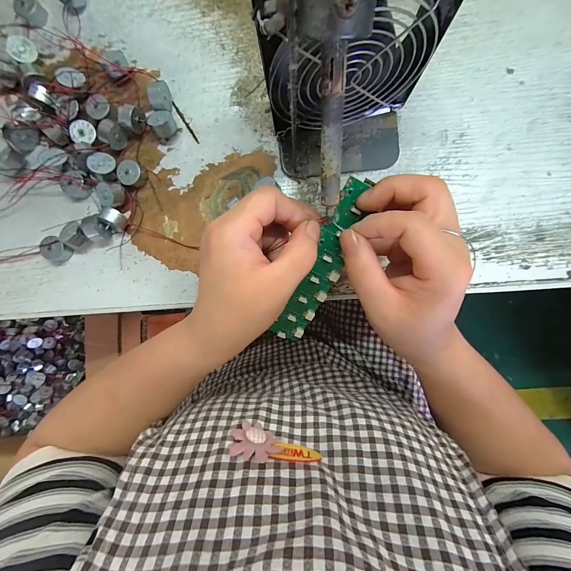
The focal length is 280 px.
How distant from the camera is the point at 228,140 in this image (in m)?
0.269

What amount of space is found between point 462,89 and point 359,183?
17.3 cm

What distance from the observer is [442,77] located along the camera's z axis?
254 millimetres

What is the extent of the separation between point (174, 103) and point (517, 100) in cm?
32.3

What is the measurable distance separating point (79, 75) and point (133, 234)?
0.156m

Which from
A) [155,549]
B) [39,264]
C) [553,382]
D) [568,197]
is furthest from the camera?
[553,382]

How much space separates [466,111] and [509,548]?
32.8 centimetres

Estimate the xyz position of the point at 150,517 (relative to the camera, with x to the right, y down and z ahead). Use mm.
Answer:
(-78, 134, 160)

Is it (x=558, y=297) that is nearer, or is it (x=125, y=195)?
(x=125, y=195)

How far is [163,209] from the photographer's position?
0.902 feet

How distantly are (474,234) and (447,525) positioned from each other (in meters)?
0.224

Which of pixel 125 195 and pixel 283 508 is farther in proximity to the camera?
pixel 125 195

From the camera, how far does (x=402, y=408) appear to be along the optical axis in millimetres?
256

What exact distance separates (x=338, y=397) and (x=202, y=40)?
0.364 metres

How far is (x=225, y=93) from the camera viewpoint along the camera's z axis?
27.0 centimetres

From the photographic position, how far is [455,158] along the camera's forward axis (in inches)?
10.10

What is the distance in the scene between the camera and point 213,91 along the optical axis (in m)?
0.270

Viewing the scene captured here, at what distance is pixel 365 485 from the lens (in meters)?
0.183

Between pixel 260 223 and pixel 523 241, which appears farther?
pixel 523 241

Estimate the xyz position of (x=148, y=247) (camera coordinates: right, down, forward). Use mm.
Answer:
(-135, -38, 274)

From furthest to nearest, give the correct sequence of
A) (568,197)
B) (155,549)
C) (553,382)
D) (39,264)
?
(553,382) > (39,264) > (568,197) > (155,549)

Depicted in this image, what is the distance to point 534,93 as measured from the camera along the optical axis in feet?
0.827

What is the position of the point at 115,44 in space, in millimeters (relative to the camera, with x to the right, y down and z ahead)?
(-169, -241, 276)
